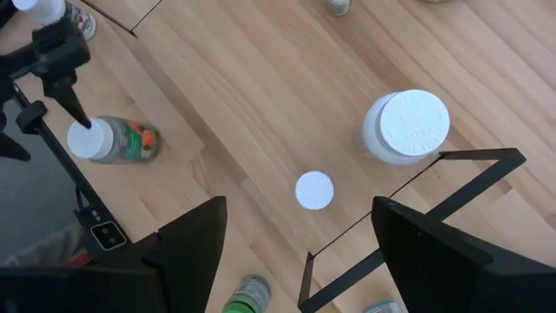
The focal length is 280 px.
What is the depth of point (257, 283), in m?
0.391
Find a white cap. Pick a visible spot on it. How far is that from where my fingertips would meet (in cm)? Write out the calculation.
Where the fingertips would meet: pixel (304, 207), depth ≈ 10.9 cm
White cap: pixel (89, 142), depth ≈ 33.5 cm
Forward = object depth − fingertip depth = 33.5 − 10.9 = 22.6 cm
Right of the fingertips ≈ -23.5 cm
Down from the fingertips ≈ -3.9 cm
Distance = √(forward² + right² + down²) = √(22.6² + (-23.5)² + (-3.9)²) = 32.8 cm
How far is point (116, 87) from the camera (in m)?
0.460
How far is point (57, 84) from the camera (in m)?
0.252
